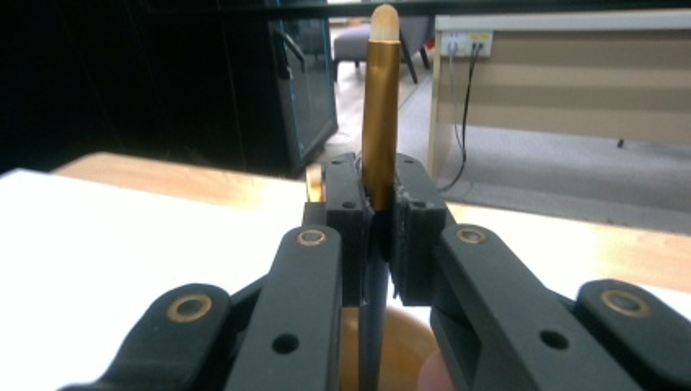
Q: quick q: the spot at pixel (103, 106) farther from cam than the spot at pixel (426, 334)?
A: Yes
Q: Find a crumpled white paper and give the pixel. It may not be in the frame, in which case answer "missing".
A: missing
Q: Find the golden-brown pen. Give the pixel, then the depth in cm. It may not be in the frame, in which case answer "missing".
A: (380, 106), 9.1 centimeters
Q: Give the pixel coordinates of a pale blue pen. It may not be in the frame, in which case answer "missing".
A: missing
